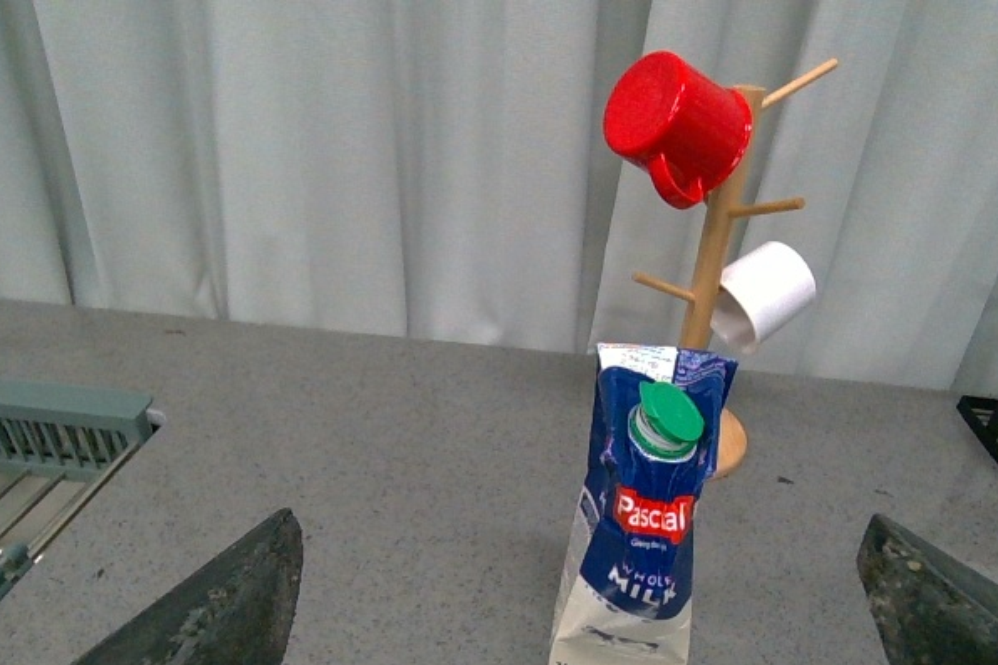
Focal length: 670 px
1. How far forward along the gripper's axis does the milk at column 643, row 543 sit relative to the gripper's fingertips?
Roughly 13.9cm ahead of the tips.
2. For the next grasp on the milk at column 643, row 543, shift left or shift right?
Going by the photo, right.
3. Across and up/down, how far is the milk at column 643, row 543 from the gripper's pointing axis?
Move 4.5cm right and 12.3cm down.
